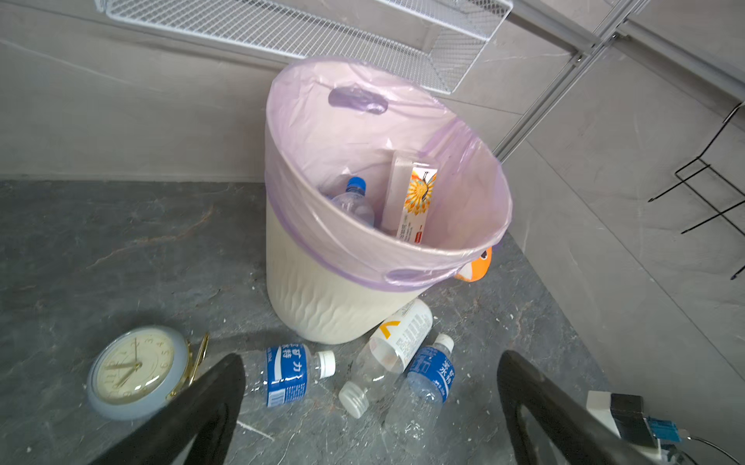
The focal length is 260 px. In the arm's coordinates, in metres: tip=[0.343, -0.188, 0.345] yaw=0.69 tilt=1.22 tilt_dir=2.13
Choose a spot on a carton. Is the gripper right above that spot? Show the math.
Carton: pixel (416, 192)
Spot straight below the gripper: (278, 444)
Offset right in the picture ≈ 0.105 m
Offset up in the picture ≈ 0.237 m
Picture right, in the arm's axes = (cos(yaw), sin(yaw)) = (cos(0.69), sin(0.69)) = (0.771, 0.637)
Picture up, in the arm's axes = (-sin(yaw), cos(yaw)) = (-0.637, 0.771)
Move = offset right · picture right + offset up · picture up = 0.105 · (0.771, 0.637) + 0.237 · (-0.637, 0.771) = (-0.070, 0.250) m
New position = tip + move = (0.343, -0.188) + (-0.070, 0.250) = (0.273, 0.062) m
Distance to move = √((-0.070)² + 0.250²) = 0.260 m
Lined up (within 0.02 m)? 0.260 ≥ 0.02, so no
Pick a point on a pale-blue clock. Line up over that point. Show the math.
Pale-blue clock: pixel (136, 371)
Spot straight below the gripper: (278, 444)
Offset right in the picture ≈ -0.166 m
Offset up in the picture ≈ 0.053 m
Picture right, in the arm's axes = (cos(yaw), sin(yaw)) = (cos(0.69), sin(0.69)) = (0.771, 0.637)
Picture up, in the arm's axes = (-sin(yaw), cos(yaw)) = (-0.637, 0.771)
Move = offset right · picture right + offset up · picture up = -0.166 · (0.771, 0.637) + 0.053 · (-0.637, 0.771) = (-0.162, -0.065) m
New position = tip + move = (0.343, -0.188) + (-0.162, -0.065) = (0.181, -0.253) m
Distance to move = √((-0.162)² + (-0.065)²) = 0.175 m
Lined up before the move (within 0.02 m)? 0.175 ≥ 0.02, so no
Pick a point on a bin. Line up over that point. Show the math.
Bin: pixel (323, 297)
Spot straight below the gripper: (278, 444)
Offset right in the picture ≈ 0.004 m
Offset up in the picture ≈ 0.103 m
Picture right, in the arm's axes = (cos(yaw), sin(yaw)) = (cos(0.69), sin(0.69)) = (0.771, 0.637)
Picture up, in the arm's axes = (-sin(yaw), cos(yaw)) = (-0.637, 0.771)
Move = offset right · picture right + offset up · picture up = 0.004 · (0.771, 0.637) + 0.103 · (-0.637, 0.771) = (-0.063, 0.082) m
New position = tip + move = (0.343, -0.188) + (-0.063, 0.082) = (0.280, -0.106) m
Distance to move = √((-0.063)² + 0.082²) = 0.103 m
Lined up before the move (within 0.02 m)? 0.103 ≥ 0.02, so no
